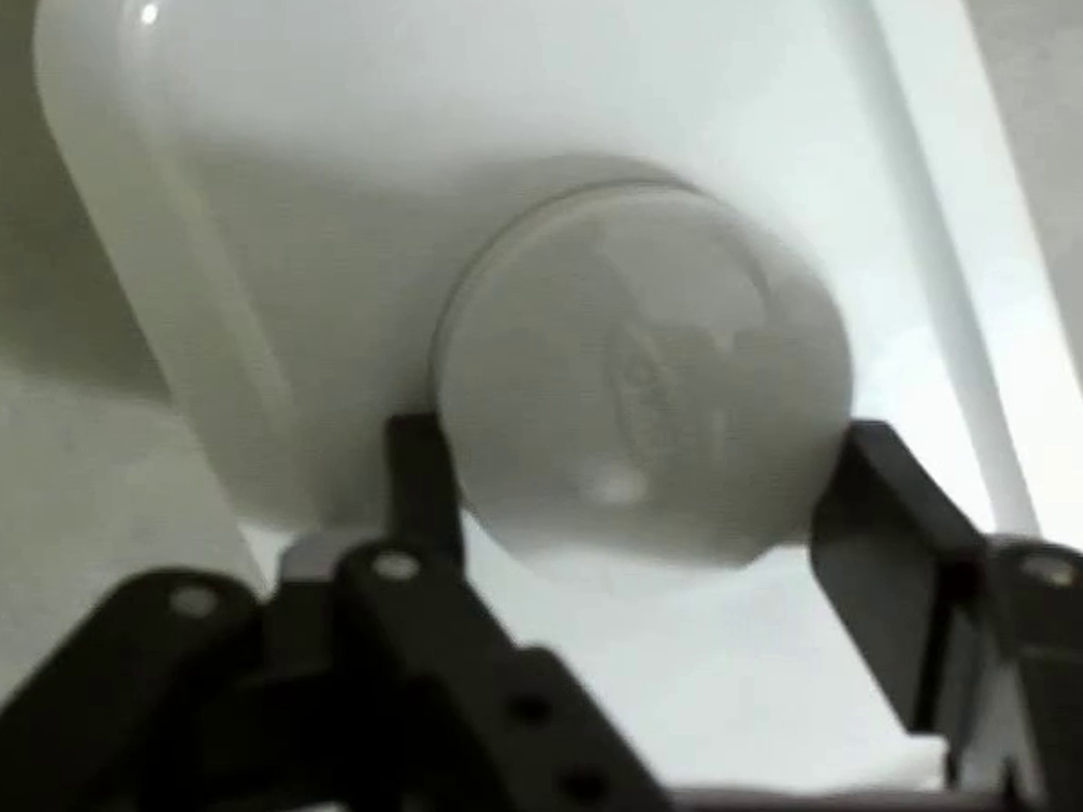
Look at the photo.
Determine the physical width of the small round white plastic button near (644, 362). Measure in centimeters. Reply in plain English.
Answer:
Width-wise, the small round white plastic button near (644, 362) comes in at 5.1 centimeters.
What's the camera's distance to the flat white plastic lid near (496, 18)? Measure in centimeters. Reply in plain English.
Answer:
The distance between the lens and the flat white plastic lid near (496, 18) is 15.3 centimeters.
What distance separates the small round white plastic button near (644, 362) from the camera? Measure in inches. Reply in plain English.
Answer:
The small round white plastic button near (644, 362) is at a depth of 6.3 inches.
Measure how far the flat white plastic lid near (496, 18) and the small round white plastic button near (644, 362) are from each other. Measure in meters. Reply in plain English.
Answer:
Measured point to point, the flat white plastic lid near (496, 18) and the small round white plastic button near (644, 362) are 0.044 meters apart.
